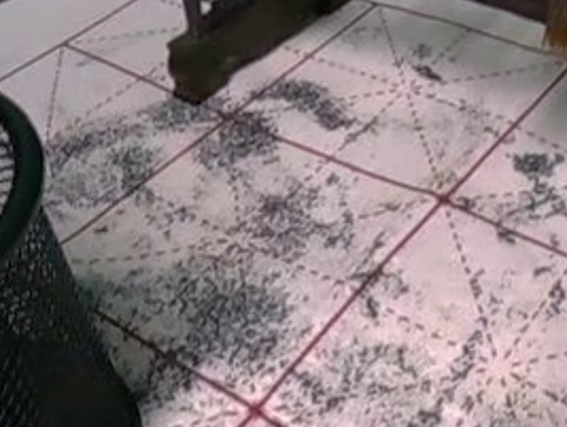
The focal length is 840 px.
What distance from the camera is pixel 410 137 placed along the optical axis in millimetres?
312

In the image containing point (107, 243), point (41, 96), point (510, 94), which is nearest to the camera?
point (107, 243)

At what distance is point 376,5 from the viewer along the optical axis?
1.261 feet

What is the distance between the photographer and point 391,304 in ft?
0.832

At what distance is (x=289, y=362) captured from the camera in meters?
0.243

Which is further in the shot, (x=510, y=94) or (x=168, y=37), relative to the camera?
(x=168, y=37)

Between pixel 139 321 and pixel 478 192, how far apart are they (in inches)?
4.77

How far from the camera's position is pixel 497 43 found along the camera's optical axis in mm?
351

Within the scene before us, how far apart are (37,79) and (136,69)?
0.042 meters

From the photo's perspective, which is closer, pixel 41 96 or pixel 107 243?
pixel 107 243

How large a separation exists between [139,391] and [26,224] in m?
0.100

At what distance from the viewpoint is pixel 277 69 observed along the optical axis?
356 mm

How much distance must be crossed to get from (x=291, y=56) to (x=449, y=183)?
105mm

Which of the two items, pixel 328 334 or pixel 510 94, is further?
pixel 510 94

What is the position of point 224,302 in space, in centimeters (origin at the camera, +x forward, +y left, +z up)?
(26.4, 1.8, -2.8)

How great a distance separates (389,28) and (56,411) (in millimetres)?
240

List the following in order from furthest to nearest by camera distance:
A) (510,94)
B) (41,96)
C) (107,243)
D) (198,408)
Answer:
(41,96), (510,94), (107,243), (198,408)

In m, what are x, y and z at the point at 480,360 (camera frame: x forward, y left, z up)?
(0.235, -0.057, -0.042)

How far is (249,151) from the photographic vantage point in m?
0.318

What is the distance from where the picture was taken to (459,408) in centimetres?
22.4

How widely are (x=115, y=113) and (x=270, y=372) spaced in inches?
5.84

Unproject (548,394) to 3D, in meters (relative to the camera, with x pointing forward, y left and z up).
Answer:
(0.223, -0.074, -0.050)

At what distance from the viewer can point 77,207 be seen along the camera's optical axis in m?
0.307
